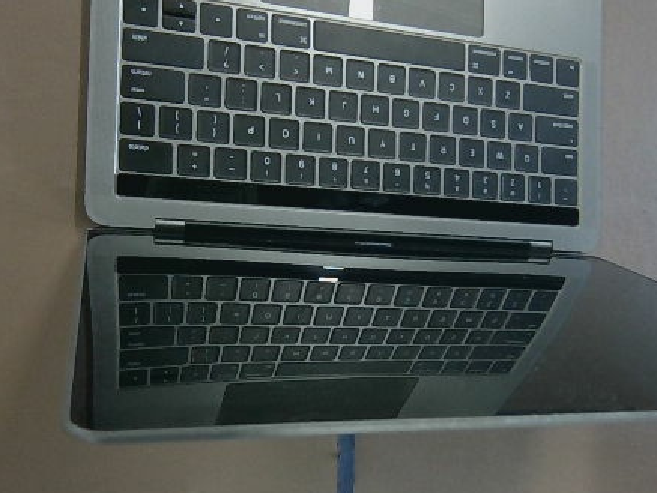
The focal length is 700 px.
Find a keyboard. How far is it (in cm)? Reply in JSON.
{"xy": [248, 105], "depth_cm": 36.9}
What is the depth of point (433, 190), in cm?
40.4
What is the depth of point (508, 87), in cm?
42.0
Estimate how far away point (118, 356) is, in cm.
20.9
